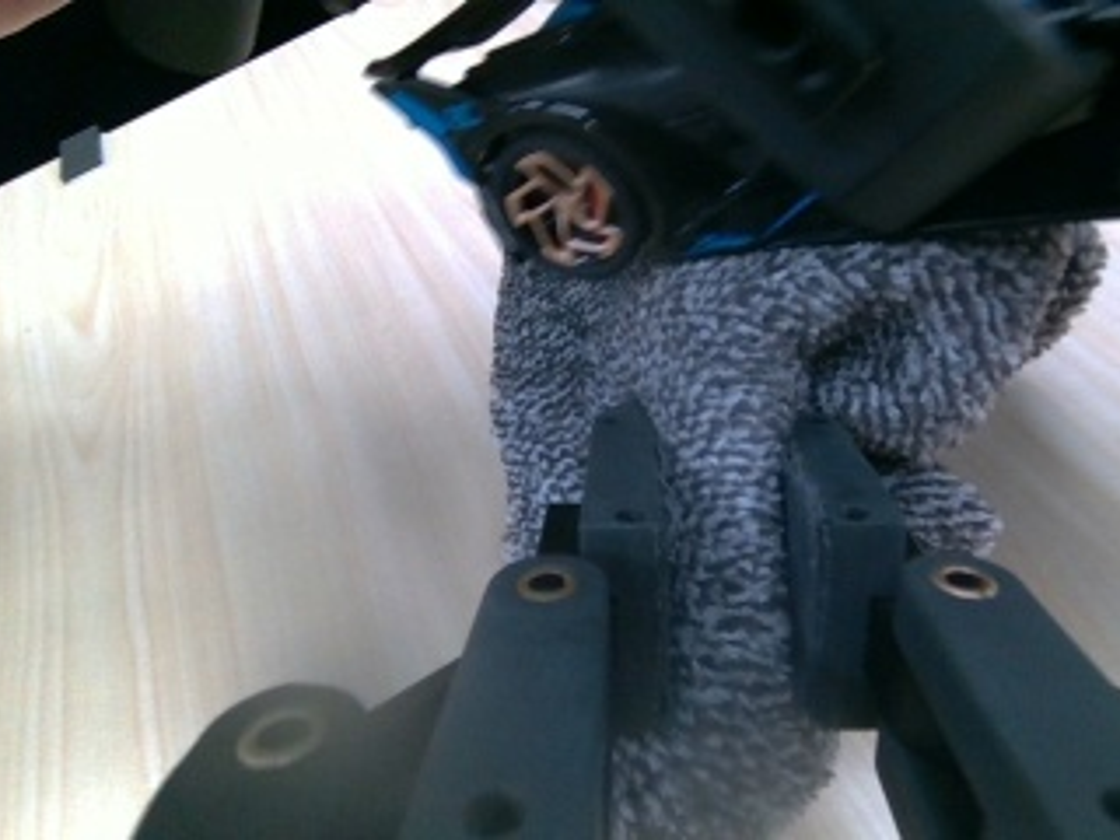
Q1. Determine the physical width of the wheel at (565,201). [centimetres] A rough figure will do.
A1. 2 cm

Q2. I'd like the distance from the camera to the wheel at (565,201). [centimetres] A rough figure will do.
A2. 10 cm

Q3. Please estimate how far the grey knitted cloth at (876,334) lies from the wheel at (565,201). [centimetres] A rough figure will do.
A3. 4 cm

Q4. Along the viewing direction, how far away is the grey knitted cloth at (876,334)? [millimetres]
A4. 92 mm

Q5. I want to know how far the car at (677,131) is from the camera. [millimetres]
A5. 88 mm

